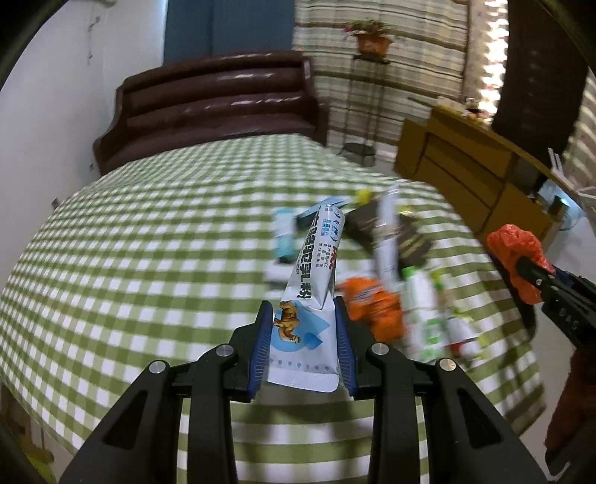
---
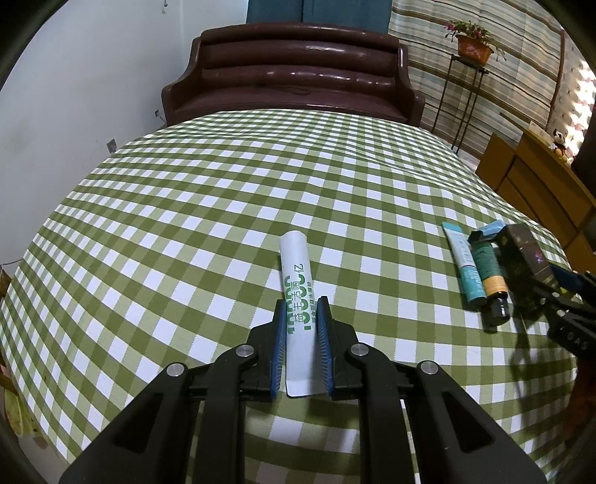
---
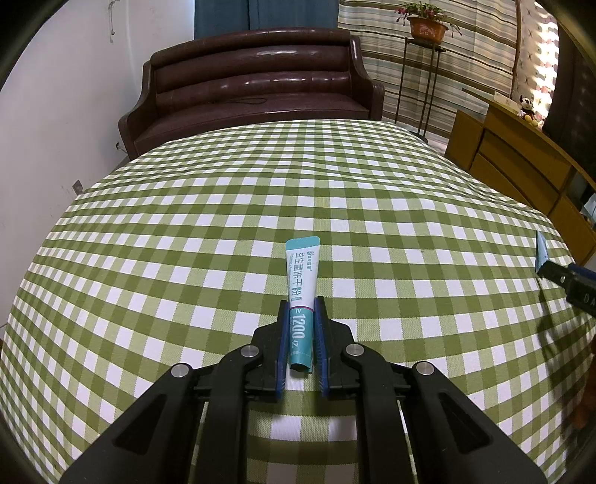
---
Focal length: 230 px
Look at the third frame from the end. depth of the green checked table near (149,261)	210mm.
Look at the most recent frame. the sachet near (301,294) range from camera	124mm.
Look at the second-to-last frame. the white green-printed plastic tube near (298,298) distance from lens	119mm.
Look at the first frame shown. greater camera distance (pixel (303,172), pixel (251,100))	Pixel (251,100).
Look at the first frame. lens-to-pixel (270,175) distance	374mm.
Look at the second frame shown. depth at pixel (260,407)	97mm.
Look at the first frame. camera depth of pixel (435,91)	1344mm.
